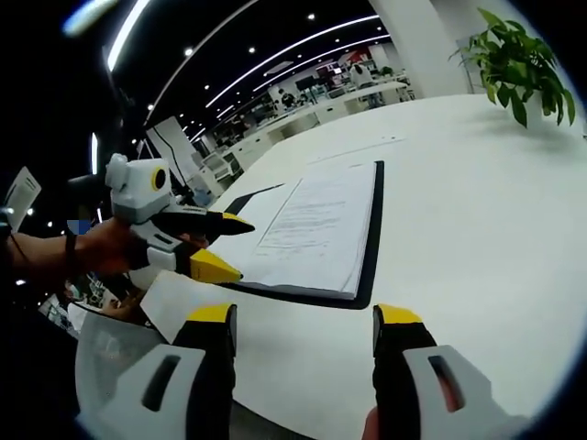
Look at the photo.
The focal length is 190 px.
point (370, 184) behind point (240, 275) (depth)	14.8 cm
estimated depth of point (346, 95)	233.1 cm
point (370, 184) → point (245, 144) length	280.9 cm
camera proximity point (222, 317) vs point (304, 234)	point (222, 317)
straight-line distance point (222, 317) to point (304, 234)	22.1 cm
